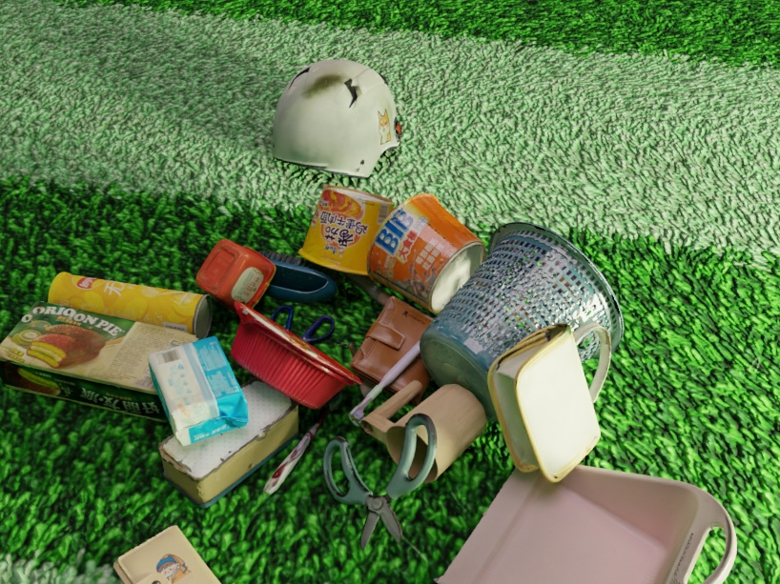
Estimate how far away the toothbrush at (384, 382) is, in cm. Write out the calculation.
Opposite edges: (419, 343), (351, 421)
Physical span across the line of sight ≈ 13.4 cm
Apparent span = √((419 - 351)² + (421 - 343)²) = 103 px
Focal length ≈ 870 px
Depth = focal length · physical span / apparent span = 870 · 13.4 / 103 = 113.2 cm
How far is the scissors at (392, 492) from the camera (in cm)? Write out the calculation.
Opposite edges: (424, 414), (362, 548)
Physical span across the line of sight ≈ 17.2 cm
Apparent span = √((424 - 362)² + (548 - 414)²) = 148 px
Depth = focal length · physical span / apparent span = 870 · 17.2 / 148 = 101.1 cm
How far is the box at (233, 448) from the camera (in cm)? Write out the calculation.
Opposite edges: (173, 483), (285, 396)
Physical span across the line of sight ≈ 17.4 cm
Apparent span = √((285 - 173)² + (483 - 396)²) = 142 px
Depth = focal length · physical span / apparent span = 870 · 17.4 / 142 = 106.6 cm
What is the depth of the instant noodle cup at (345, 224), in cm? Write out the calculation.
Opposite edges: (361, 191), (332, 269)
Physical span across the line of sight ≈ 12.4 cm
Apparent span = √((361 - 332)² + (269 - 191)²) = 83 px
Depth = focal length · physical span / apparent span = 870 · 12.4 / 83 = 130.0 cm
